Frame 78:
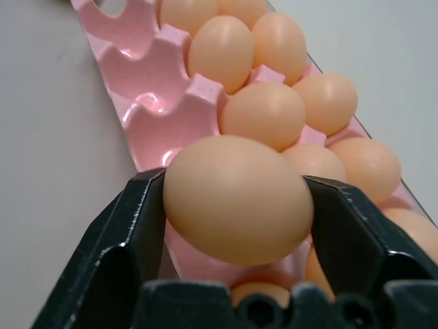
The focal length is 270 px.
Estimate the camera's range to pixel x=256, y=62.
17.0 cm.
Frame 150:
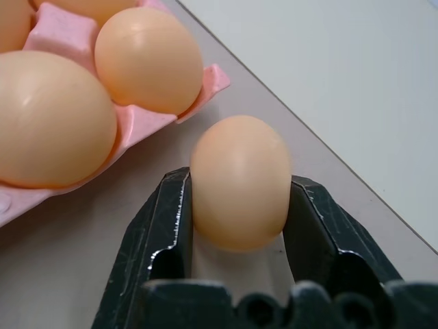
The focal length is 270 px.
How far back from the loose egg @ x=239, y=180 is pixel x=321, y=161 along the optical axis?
7.0 cm.
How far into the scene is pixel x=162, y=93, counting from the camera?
9.4 cm.
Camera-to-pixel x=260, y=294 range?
6.0 cm.
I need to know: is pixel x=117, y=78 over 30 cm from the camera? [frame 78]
No.
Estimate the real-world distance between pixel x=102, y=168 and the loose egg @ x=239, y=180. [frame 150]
4.4 cm.
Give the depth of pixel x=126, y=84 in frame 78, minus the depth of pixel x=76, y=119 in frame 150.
8.3 cm.
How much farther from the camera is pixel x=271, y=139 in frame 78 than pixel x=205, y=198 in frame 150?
5.4 cm.
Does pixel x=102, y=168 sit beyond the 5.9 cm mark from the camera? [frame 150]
Yes.
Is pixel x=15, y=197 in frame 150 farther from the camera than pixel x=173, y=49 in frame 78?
No.
